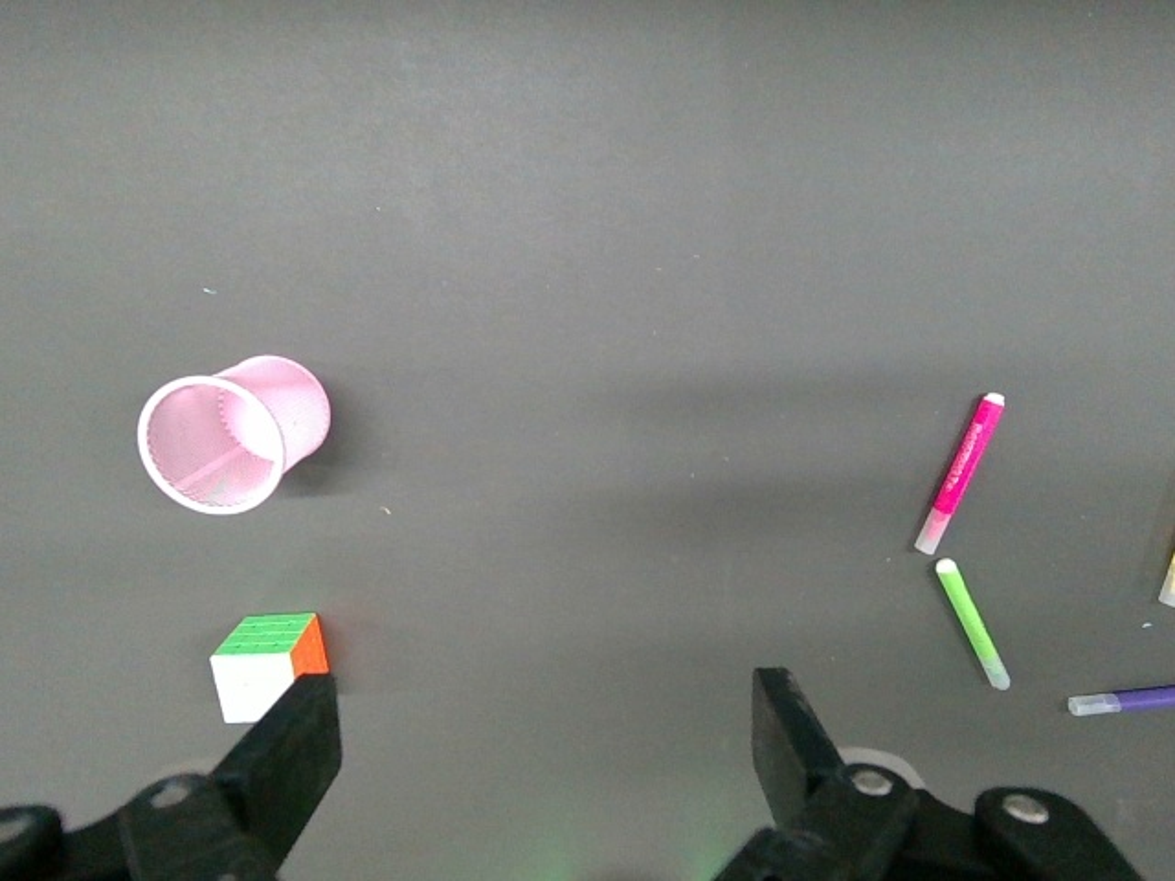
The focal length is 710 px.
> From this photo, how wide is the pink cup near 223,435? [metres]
0.086 metres
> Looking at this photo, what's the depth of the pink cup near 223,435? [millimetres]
522 millimetres
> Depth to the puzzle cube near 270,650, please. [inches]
21.2 inches
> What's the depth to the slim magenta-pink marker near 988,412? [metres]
0.525 metres
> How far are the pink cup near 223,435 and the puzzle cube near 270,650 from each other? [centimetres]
16.6 centimetres
